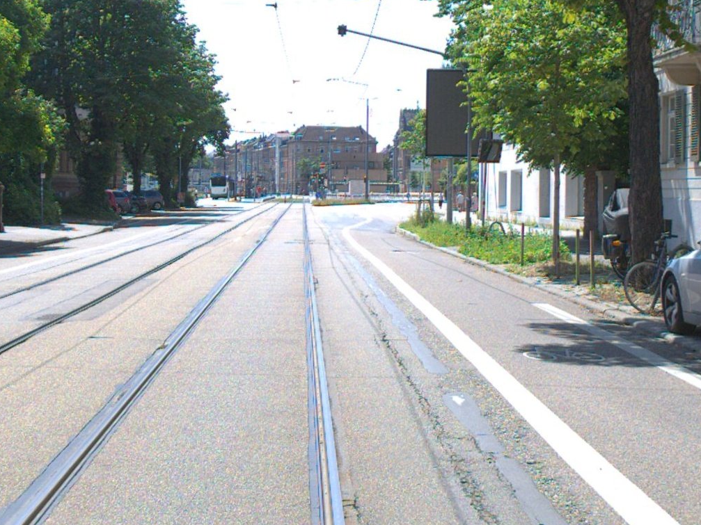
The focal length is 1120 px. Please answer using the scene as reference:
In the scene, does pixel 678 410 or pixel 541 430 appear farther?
pixel 678 410

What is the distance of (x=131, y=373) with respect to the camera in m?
9.68

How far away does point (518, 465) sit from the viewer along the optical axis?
6.57 metres

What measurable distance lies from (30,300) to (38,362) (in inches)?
254

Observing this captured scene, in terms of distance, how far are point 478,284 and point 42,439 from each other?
1349cm

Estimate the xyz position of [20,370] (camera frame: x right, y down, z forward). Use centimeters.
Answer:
(-280, 88, 955)

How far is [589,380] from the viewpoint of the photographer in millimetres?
9731

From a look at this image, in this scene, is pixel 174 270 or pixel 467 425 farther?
pixel 174 270

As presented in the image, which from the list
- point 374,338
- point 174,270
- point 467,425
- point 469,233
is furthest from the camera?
point 469,233

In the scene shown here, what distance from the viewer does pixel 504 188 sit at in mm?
63495

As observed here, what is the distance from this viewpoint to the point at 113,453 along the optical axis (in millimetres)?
6743

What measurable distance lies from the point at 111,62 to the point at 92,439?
5226 centimetres

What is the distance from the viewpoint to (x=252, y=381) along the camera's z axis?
9399 mm

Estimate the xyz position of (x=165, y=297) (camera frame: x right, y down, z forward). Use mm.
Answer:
(-2768, 494, 16771)

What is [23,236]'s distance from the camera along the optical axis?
128 ft

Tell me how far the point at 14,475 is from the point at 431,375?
14.1 ft

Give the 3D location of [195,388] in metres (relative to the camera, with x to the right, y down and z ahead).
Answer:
(-1.24, 0.96, 9.05)

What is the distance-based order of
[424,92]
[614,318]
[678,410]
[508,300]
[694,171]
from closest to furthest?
[678,410] → [614,318] → [508,300] → [694,171] → [424,92]

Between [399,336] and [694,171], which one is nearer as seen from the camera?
[399,336]

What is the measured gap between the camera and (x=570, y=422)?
26.4ft

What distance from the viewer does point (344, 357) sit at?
1073 centimetres

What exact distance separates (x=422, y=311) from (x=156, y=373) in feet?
19.5

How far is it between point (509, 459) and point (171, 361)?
4.74 m
